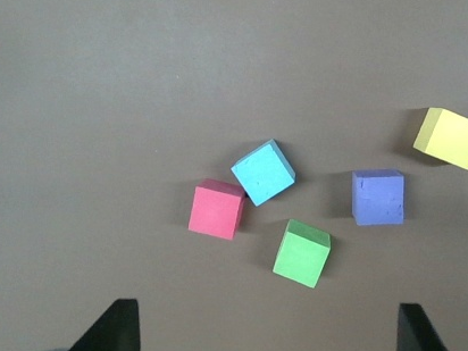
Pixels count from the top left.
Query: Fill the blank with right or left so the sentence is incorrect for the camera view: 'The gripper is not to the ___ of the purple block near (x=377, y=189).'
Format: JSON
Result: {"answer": "left"}
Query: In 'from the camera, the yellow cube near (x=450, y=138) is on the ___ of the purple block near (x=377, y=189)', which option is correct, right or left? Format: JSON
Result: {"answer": "right"}
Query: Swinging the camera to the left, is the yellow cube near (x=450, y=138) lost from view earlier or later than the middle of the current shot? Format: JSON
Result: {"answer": "earlier"}
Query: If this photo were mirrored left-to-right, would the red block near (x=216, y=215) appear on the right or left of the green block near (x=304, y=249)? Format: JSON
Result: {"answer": "right"}
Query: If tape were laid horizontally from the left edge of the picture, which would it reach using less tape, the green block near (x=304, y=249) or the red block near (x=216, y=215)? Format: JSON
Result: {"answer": "the red block"}
